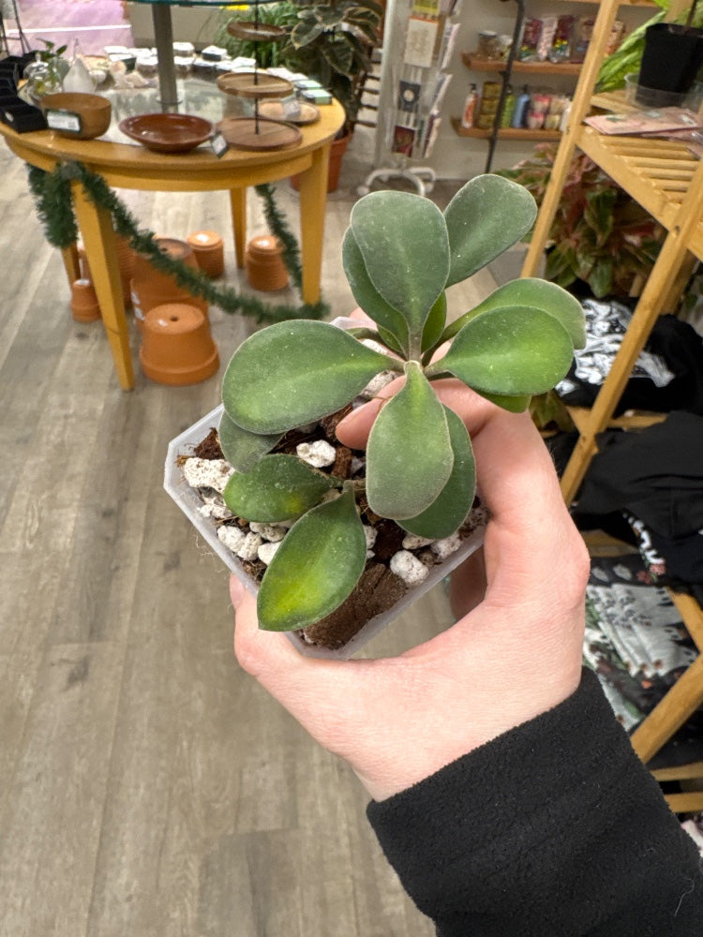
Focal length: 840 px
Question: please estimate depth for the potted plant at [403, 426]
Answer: 19.3 centimeters

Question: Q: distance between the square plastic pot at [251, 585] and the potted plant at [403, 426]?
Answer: 6.7 centimeters

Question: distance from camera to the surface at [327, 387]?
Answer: 19.8 centimeters

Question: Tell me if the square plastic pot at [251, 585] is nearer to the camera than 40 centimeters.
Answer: Yes

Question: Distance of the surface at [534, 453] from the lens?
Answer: 22.0 centimeters

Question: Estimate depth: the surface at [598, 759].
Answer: 21.2 centimeters

